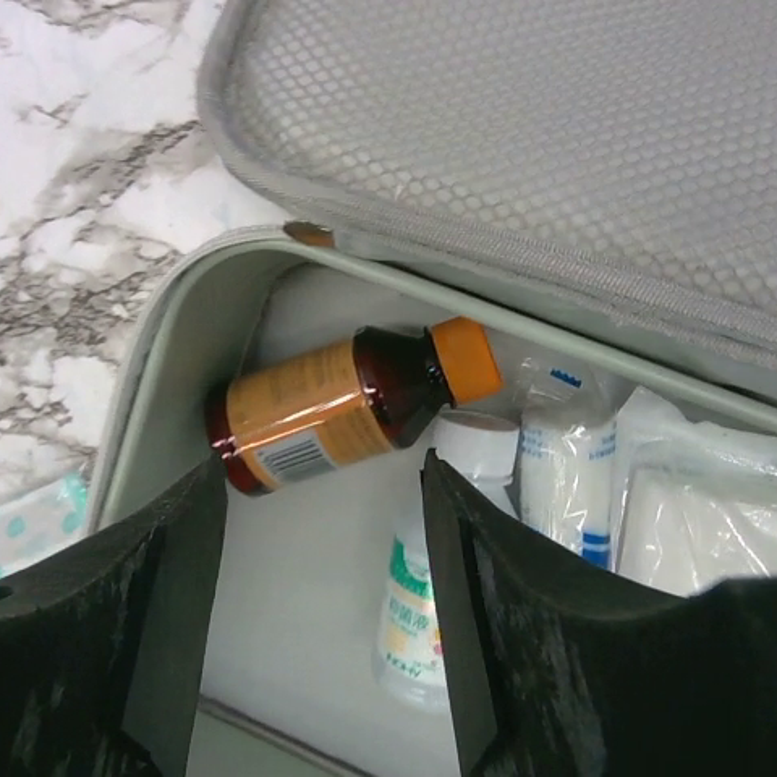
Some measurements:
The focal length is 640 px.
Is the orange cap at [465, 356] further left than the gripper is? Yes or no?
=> No.
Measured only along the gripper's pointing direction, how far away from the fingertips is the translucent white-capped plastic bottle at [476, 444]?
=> Along where the gripper points, the separation between its tips and the translucent white-capped plastic bottle at [476, 444] is 4.1 cm.
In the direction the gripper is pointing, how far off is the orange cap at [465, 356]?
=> The fingertips would draw even with the orange cap at [465, 356] after a forward move of 5.9 cm.
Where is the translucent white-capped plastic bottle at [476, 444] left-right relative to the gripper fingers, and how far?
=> Relative to the jaws, the side-to-side position of the translucent white-capped plastic bottle at [476, 444] is 4.9 cm right.
